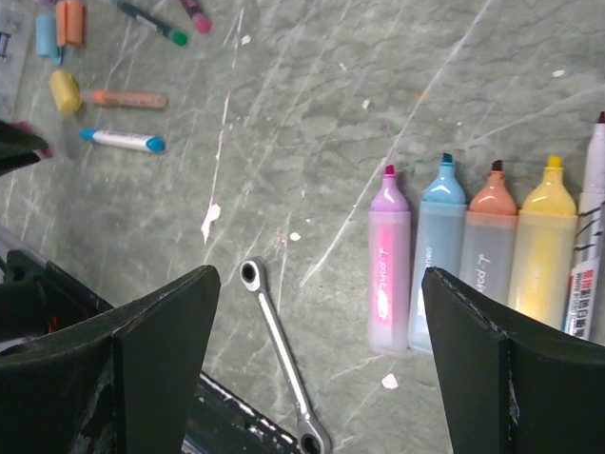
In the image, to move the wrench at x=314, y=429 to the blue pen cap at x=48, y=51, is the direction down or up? up
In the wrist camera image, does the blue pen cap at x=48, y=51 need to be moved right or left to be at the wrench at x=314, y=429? right
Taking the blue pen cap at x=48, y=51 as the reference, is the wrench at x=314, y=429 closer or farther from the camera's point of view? closer
